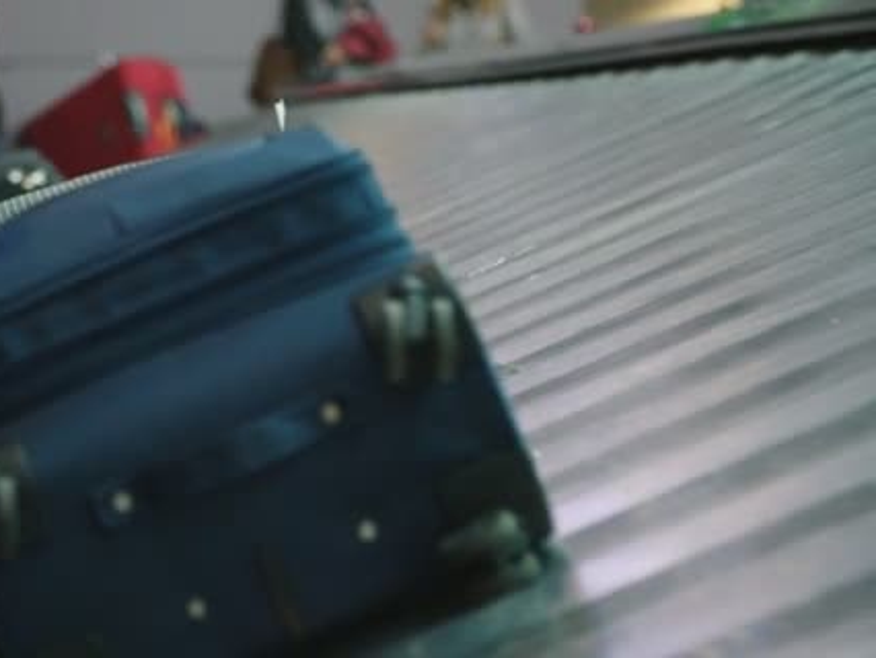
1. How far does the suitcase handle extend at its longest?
22 centimetres
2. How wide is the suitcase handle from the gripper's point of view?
3 centimetres
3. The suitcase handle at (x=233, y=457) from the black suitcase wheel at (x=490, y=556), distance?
22 centimetres
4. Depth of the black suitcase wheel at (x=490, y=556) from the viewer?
139 centimetres
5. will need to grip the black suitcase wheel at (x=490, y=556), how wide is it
6 centimetres
